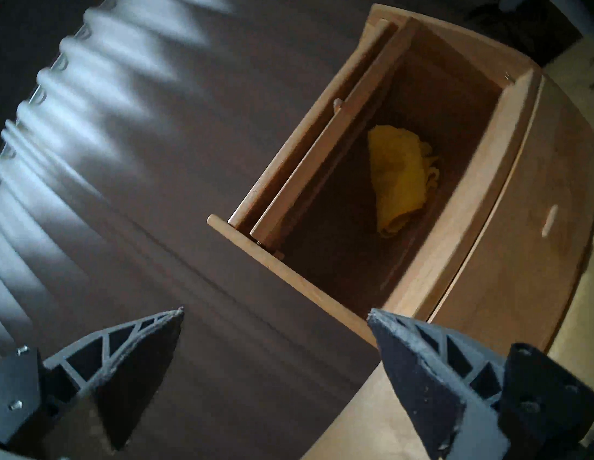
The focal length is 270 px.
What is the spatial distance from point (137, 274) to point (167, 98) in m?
0.850

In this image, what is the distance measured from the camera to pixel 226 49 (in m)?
1.195

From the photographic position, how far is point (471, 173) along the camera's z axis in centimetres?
31.1

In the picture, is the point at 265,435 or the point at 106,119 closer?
the point at 265,435

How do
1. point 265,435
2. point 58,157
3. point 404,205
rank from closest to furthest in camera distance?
point 404,205 < point 265,435 < point 58,157

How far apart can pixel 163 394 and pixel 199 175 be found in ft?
3.262

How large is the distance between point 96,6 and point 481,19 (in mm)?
2274

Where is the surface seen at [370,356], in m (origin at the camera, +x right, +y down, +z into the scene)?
(0.302, 0.510, 1.032)

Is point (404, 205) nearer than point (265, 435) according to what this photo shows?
Yes

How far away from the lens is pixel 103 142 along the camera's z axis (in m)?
1.192

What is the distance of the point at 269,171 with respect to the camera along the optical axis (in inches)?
13.12

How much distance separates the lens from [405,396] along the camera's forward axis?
0.078 m

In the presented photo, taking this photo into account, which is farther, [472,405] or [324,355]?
[324,355]

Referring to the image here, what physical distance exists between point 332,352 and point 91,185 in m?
1.364

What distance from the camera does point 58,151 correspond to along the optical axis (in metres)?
1.201

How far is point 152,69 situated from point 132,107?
0.224 meters

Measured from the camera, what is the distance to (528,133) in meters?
0.248

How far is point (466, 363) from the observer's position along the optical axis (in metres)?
0.069

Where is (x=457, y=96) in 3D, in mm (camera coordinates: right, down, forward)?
(262, -218, 405)

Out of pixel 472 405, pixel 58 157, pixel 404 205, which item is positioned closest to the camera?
pixel 472 405

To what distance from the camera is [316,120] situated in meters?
0.336

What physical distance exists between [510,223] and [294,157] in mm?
247

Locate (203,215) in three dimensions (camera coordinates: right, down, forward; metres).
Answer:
(-0.408, -0.067, 1.129)
